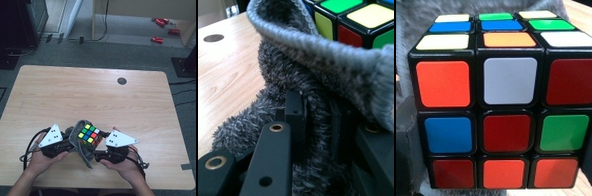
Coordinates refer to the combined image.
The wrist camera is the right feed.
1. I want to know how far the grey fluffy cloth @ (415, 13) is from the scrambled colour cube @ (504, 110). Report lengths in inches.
about 3.5 in
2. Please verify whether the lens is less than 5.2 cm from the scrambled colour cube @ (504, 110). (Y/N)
N
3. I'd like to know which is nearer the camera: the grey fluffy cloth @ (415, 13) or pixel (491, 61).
pixel (491, 61)
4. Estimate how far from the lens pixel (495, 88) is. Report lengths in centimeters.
about 7.3 cm
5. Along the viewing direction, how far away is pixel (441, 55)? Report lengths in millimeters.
about 66 mm
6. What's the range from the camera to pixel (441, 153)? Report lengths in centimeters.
about 8.3 cm
